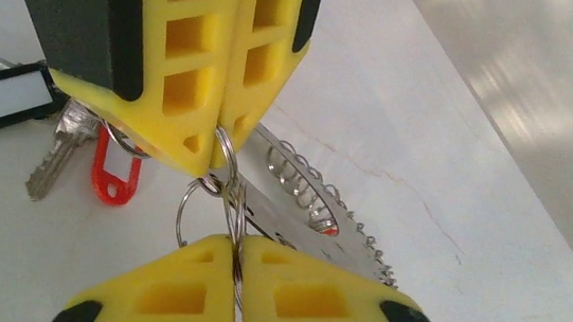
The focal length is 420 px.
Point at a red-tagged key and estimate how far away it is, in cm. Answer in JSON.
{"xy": [113, 165], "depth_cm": 17.5}
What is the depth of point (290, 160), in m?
0.226
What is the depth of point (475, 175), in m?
0.382
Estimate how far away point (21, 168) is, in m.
0.153
